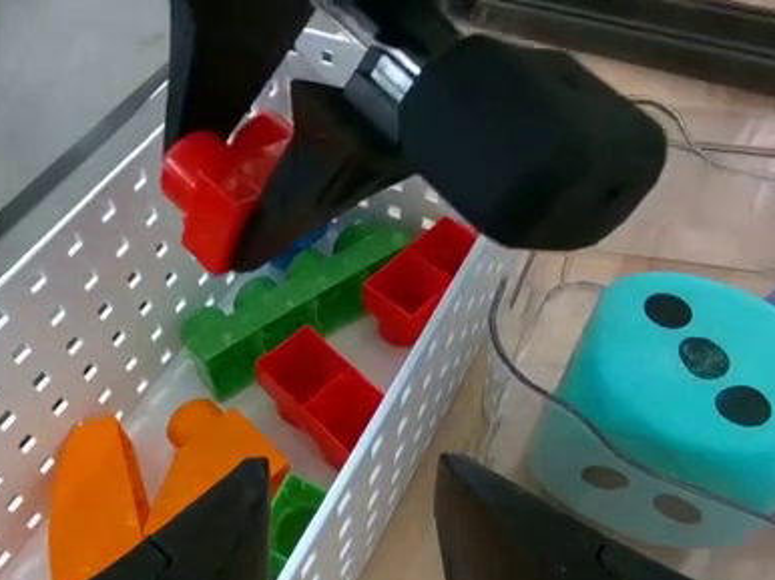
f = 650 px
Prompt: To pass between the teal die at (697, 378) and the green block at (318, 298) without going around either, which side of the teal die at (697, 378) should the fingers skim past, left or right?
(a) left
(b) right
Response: a

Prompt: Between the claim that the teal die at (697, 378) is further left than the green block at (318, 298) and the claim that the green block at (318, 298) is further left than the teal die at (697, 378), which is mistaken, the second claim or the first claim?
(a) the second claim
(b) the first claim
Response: b

